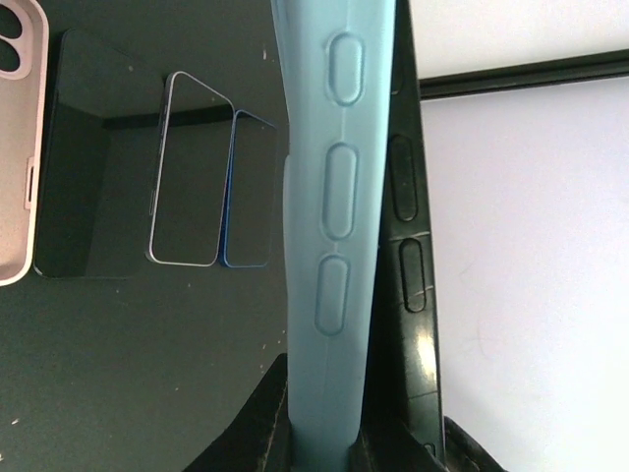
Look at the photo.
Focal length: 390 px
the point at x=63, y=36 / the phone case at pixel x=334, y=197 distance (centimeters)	25
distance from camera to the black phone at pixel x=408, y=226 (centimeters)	6
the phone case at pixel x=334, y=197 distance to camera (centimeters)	5
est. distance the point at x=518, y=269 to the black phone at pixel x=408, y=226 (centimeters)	63
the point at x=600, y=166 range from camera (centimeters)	57
